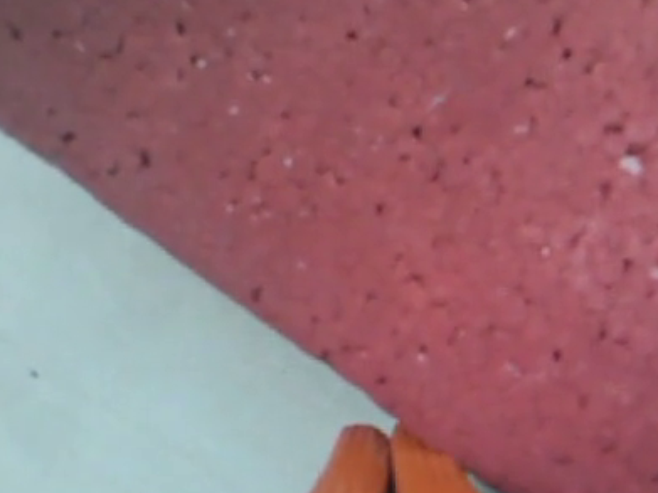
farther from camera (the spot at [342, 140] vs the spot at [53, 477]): The spot at [53, 477]
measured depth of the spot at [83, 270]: 17 cm
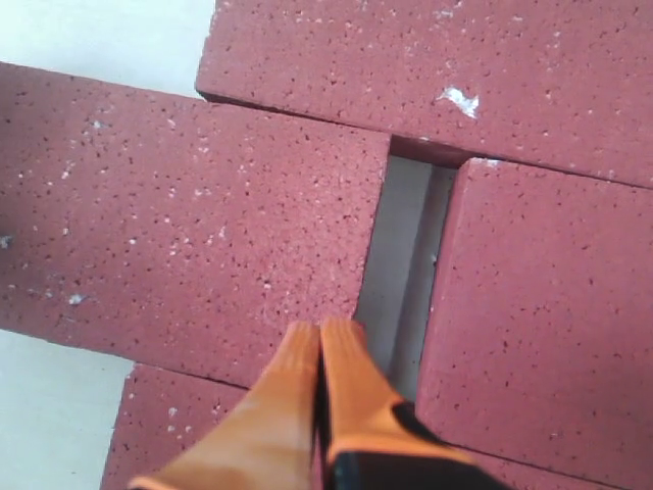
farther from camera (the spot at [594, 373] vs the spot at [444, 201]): The spot at [444, 201]
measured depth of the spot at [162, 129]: 23 cm
